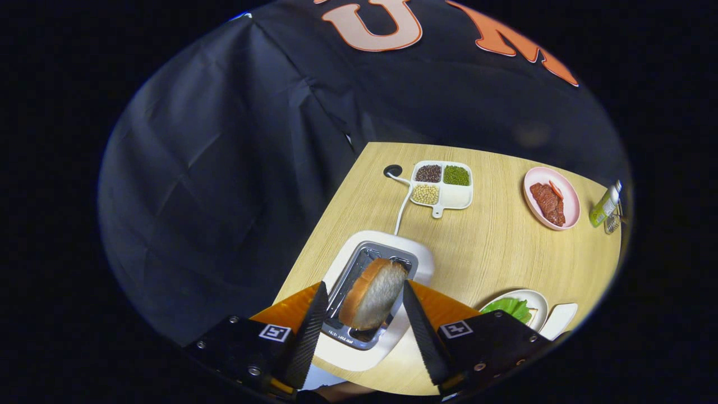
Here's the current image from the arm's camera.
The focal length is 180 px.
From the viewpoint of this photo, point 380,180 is 52.9 cm away.
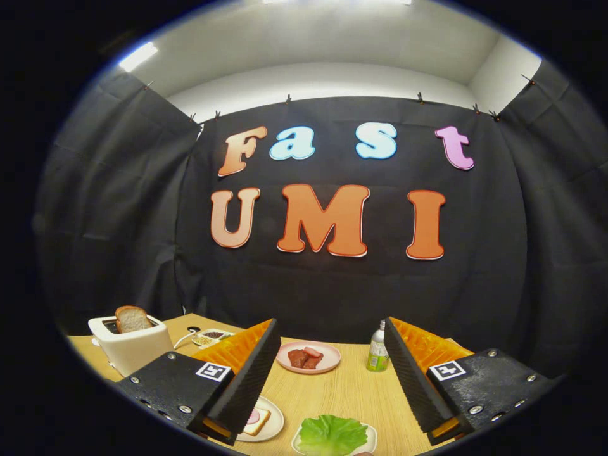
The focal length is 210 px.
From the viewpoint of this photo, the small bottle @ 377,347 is 42.2 cm away.
